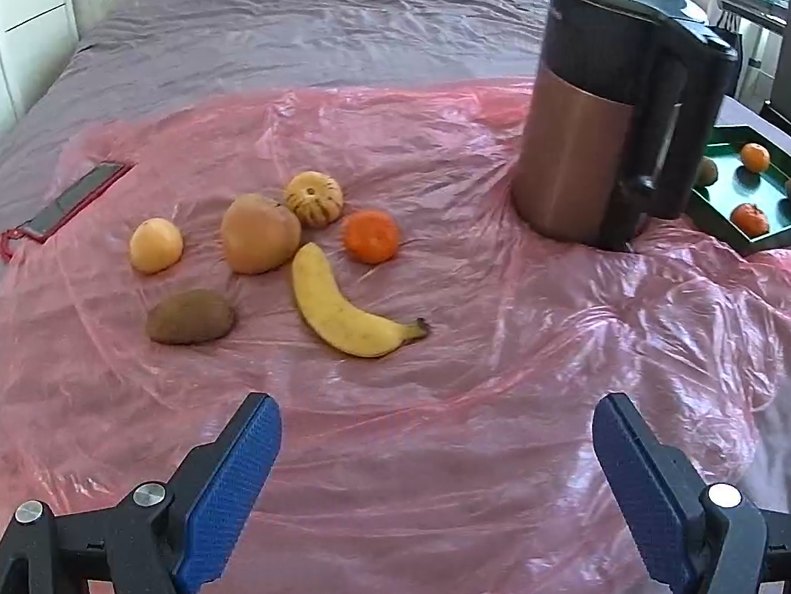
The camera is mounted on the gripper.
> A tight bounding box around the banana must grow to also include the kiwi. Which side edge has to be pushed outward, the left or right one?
Left.
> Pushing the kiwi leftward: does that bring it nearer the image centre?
No.
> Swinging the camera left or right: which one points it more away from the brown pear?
Right.
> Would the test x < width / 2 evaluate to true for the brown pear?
Yes.
